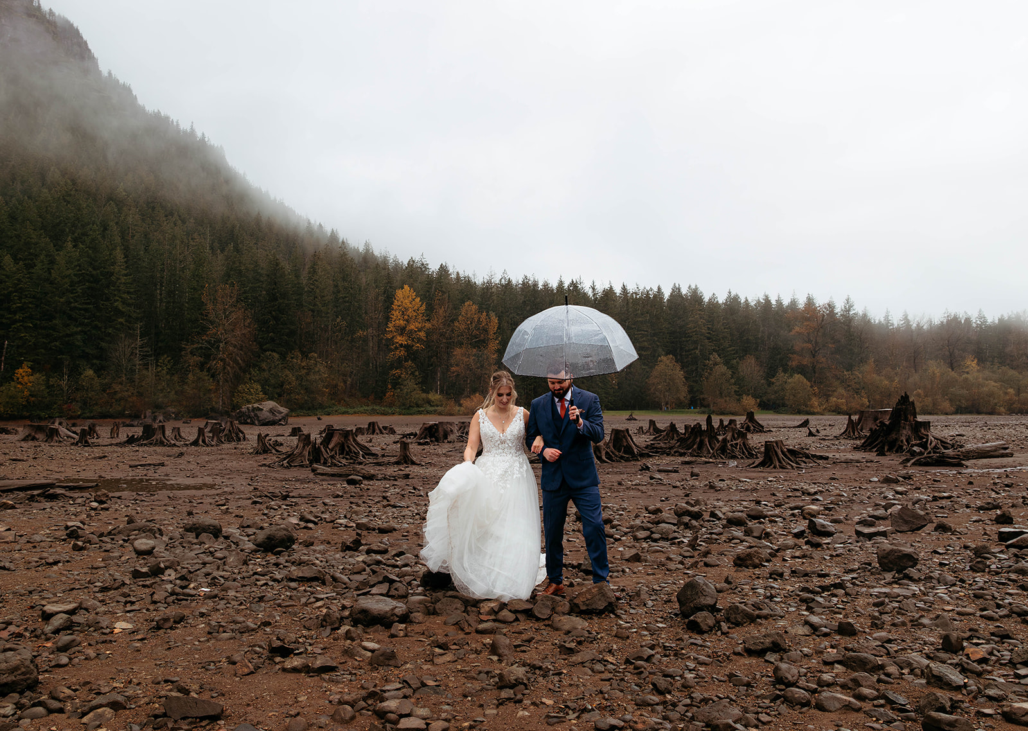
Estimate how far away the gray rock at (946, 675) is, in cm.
360.4
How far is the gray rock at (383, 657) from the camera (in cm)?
418.0
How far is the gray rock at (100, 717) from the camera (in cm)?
339.3
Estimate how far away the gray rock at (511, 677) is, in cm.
386.9
